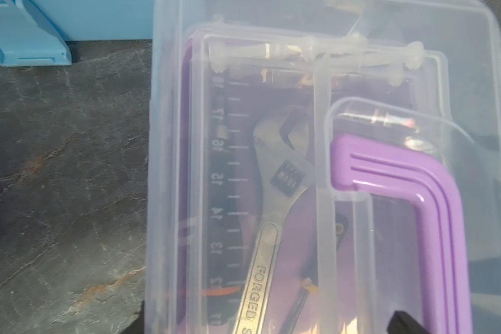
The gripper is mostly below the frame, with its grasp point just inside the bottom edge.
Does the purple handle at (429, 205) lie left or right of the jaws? right
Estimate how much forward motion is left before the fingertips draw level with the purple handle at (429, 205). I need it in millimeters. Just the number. 11
